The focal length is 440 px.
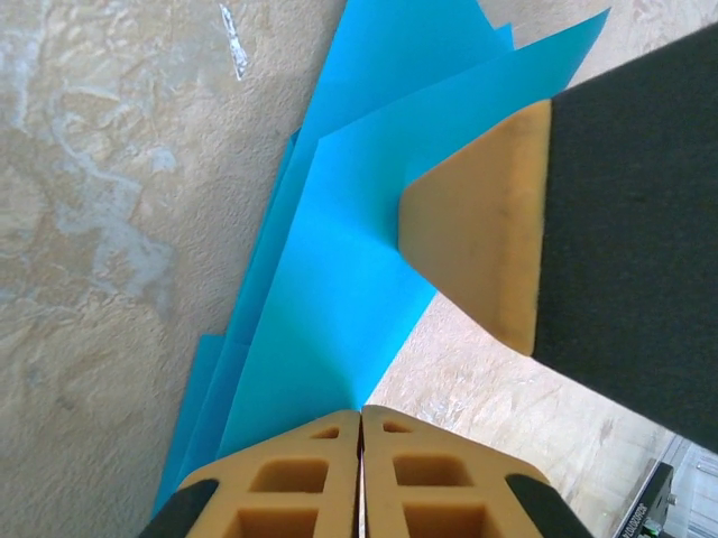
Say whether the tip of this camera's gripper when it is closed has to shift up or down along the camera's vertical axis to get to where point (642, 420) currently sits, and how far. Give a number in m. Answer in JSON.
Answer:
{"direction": "down", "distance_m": 0.089}

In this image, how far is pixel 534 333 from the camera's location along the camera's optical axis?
61 mm

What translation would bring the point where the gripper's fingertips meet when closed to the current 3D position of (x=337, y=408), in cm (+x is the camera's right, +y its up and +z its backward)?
(-0.5, 0.3, -0.1)

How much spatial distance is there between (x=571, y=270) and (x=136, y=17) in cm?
7.6

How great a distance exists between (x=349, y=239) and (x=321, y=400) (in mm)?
34

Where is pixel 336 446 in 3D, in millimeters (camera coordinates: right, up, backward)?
(-3, -30, -73)

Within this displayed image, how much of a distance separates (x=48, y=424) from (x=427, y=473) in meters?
0.062

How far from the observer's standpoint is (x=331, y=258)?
9.0cm

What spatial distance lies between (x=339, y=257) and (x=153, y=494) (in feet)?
0.192

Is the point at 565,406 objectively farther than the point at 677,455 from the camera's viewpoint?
No

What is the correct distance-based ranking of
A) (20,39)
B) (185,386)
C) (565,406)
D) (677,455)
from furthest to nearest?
(677,455) → (565,406) → (185,386) → (20,39)

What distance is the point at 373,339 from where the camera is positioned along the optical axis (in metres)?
0.100

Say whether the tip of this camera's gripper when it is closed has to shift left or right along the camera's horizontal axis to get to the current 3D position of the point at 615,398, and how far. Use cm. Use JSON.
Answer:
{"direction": "right", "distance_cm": 3.3}

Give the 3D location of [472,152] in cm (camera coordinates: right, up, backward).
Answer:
(1.8, 1.8, -6.8)

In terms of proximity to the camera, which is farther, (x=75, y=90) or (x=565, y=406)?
(x=565, y=406)

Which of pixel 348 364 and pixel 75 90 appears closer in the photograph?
pixel 75 90

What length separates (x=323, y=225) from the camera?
88mm

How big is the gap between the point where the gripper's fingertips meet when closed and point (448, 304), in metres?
0.058

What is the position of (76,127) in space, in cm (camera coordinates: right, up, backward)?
(-4.2, 2.1, -6.6)

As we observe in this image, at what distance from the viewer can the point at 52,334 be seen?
0.223 ft

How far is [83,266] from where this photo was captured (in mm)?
69

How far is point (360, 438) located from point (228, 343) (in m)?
0.031

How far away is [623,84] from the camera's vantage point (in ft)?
0.169

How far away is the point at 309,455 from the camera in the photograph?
2.81 inches

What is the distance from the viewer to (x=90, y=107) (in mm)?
66

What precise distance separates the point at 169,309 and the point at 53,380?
21mm

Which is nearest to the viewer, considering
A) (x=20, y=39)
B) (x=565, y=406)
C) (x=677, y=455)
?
(x=20, y=39)
